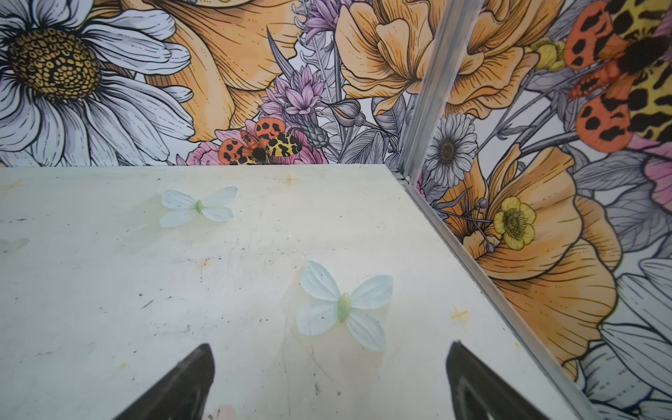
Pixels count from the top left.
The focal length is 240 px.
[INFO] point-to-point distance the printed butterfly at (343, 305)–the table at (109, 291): 23 centimetres
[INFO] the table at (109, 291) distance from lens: 23 centimetres
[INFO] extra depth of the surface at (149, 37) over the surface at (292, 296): 8 centimetres
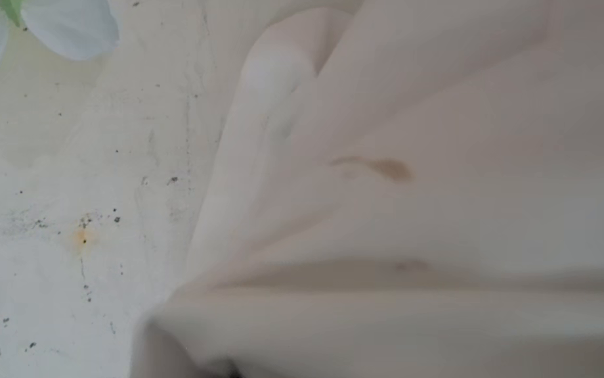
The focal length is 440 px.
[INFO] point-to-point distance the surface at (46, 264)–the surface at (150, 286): 4 centimetres
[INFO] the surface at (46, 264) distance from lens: 16 centimetres
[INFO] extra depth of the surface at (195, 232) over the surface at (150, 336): 7 centimetres
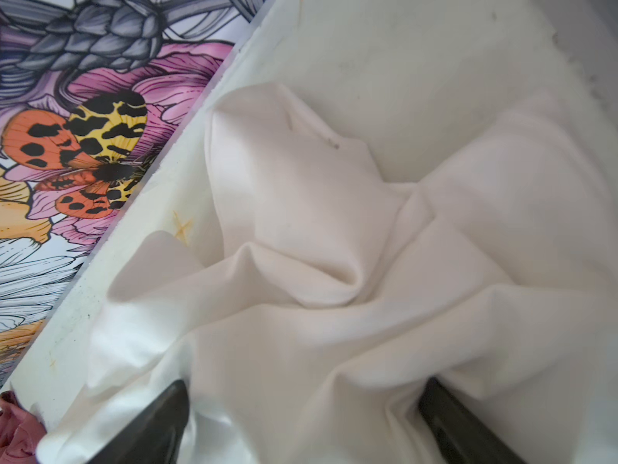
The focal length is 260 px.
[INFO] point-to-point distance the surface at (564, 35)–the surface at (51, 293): 54 centimetres
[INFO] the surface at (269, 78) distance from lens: 14 centimetres
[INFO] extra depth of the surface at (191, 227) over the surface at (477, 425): 11 centimetres
